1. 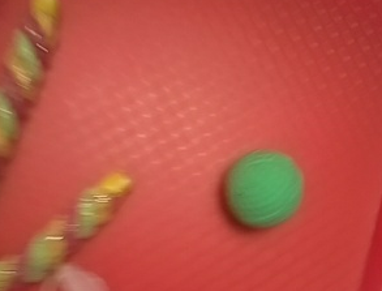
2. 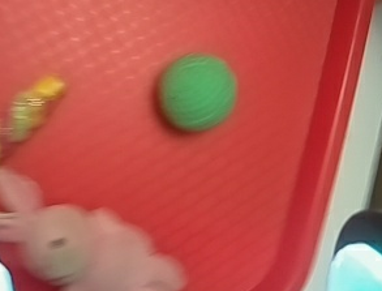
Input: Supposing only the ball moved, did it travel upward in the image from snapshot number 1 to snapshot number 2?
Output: Yes
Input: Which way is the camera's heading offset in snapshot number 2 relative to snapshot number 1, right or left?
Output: Right
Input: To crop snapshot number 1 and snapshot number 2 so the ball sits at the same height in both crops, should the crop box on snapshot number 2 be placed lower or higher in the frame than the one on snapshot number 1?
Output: Higher
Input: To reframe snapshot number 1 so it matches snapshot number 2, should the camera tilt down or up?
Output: Down
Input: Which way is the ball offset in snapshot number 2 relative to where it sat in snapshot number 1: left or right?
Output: Left
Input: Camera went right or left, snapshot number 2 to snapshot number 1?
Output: Left
